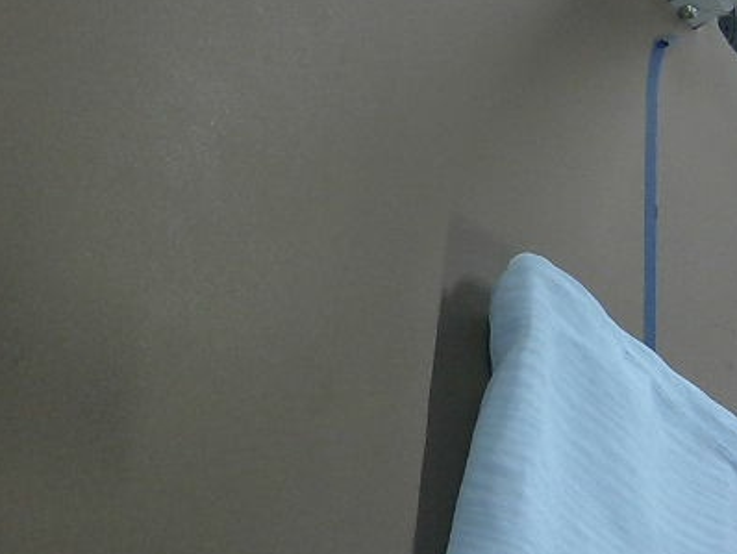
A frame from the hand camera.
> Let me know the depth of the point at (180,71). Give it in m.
Around 0.247m.
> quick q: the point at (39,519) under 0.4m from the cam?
Yes.
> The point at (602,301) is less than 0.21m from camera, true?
No.
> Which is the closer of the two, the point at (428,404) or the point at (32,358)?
The point at (32,358).
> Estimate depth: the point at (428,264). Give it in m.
Around 0.302m.
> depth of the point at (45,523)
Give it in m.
Around 0.191m.
